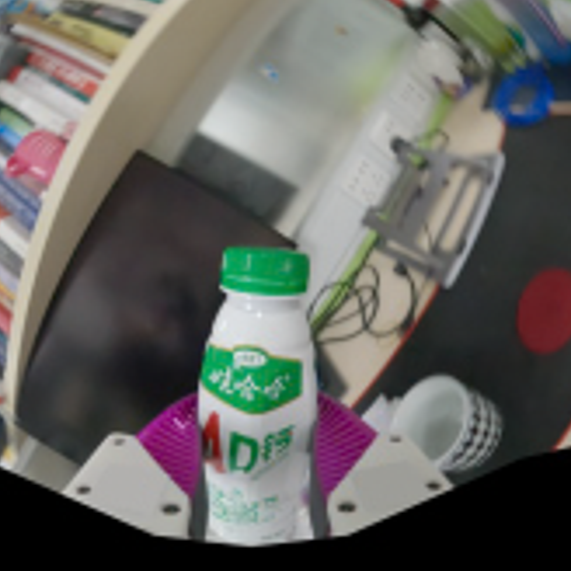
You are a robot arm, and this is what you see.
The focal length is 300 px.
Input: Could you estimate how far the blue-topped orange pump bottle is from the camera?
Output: I can't spot any blue-topped orange pump bottle.
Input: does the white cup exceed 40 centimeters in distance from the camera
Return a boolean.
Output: false
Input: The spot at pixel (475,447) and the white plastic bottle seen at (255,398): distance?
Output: 21.5 centimeters
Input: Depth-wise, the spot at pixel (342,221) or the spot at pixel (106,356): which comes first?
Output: the spot at pixel (106,356)
